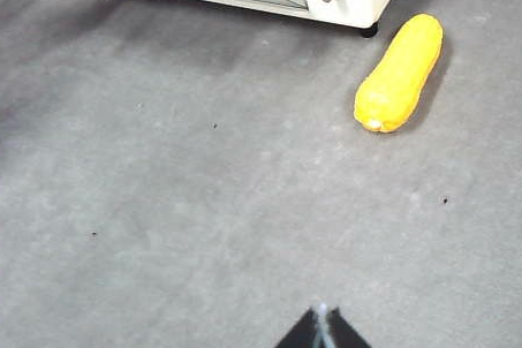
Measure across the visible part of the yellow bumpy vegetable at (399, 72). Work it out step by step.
Real size ≈ 4.0 cm
Endpoints: (381, 59), (422, 88)
Size in the image = sqrt((422 - 381)^2 + (88 - 59)^2) = 50 px
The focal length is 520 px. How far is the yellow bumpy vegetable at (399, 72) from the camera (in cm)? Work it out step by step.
Distance from the camera = focal length * real size / size in the image = 520 * 4.0 / 50 = 41.6 cm
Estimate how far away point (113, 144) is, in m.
0.46
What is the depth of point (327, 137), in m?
0.43
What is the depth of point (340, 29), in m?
0.50
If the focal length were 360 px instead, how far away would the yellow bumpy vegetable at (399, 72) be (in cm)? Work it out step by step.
Distance from the camera = focal length * real size / size in the image = 360 * 4.0 / 50 = 28.8 cm
